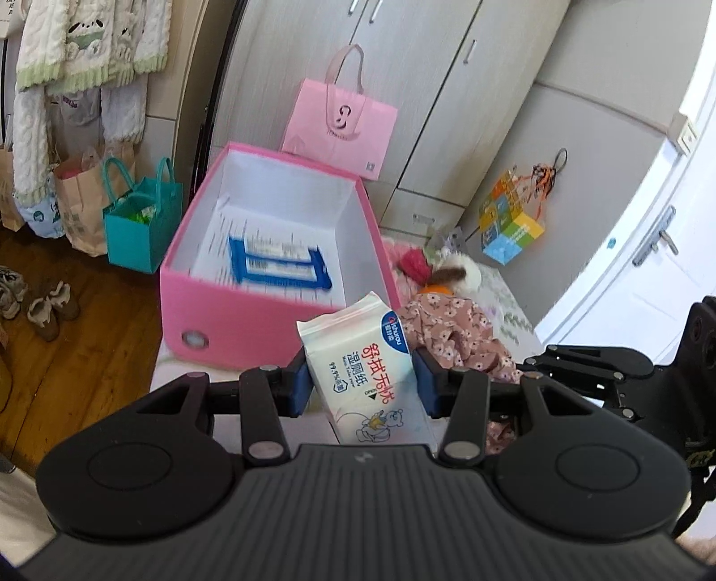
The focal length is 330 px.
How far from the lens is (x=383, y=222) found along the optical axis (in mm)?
1324

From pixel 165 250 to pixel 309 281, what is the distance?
2.674 ft

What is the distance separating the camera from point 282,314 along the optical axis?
24.6cm

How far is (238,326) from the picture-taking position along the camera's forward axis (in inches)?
9.83

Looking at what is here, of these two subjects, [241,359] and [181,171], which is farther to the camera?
[181,171]

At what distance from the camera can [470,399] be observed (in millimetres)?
83

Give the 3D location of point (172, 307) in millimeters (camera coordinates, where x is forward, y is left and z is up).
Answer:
(227, 146, -24)

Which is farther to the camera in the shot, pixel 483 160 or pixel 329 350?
pixel 483 160

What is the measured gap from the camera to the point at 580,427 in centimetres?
6.0

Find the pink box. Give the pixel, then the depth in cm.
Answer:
(278, 285), 38.3 cm

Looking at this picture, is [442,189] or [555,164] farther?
[442,189]

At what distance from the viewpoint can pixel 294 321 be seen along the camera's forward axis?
0.254 meters

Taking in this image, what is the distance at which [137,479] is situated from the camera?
44 millimetres

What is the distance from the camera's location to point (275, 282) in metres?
0.381

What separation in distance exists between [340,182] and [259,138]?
68.1cm

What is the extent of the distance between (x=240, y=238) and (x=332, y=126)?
0.653m

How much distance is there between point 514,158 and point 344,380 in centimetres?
125.0

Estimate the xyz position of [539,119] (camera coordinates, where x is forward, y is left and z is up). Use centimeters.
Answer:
(101.2, -65.8, 58.2)
